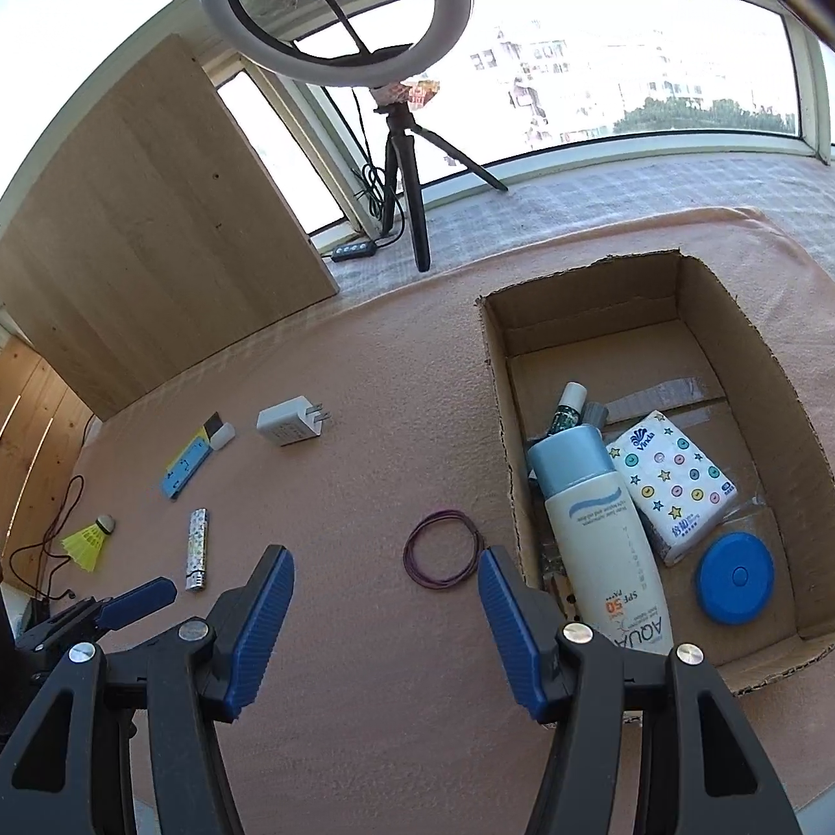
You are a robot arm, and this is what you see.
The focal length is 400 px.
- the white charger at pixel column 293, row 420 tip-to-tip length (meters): 0.06
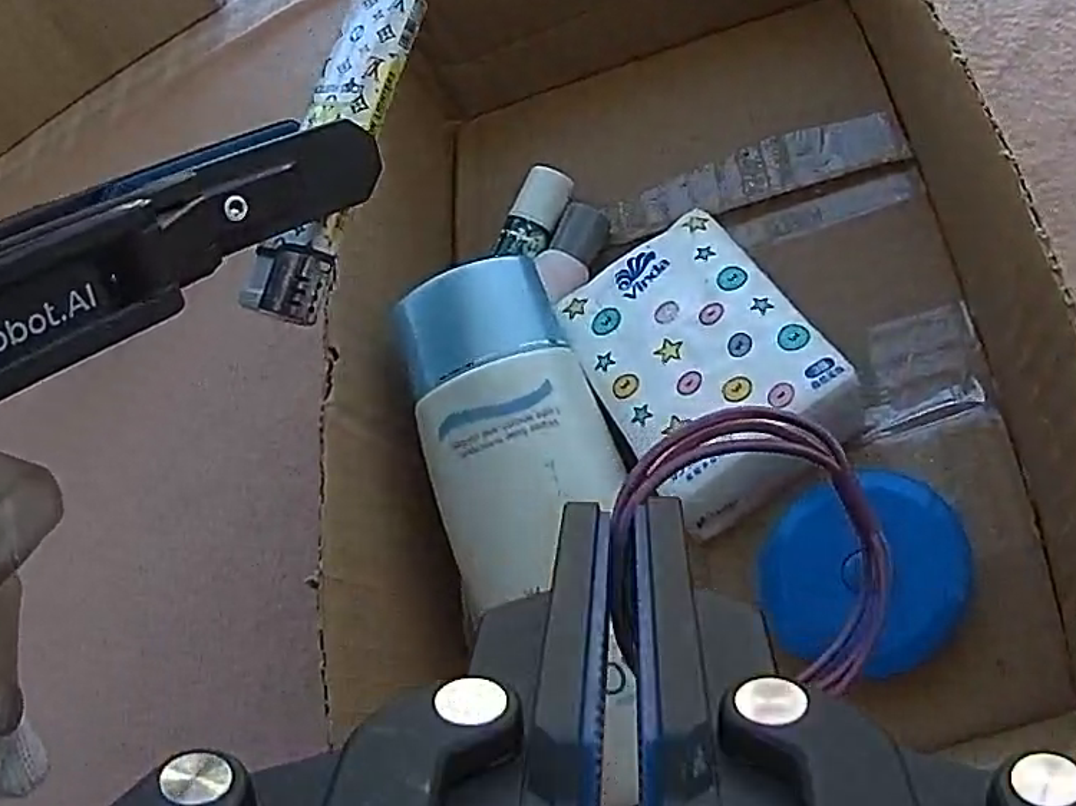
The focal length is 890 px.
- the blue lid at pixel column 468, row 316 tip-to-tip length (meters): 0.04
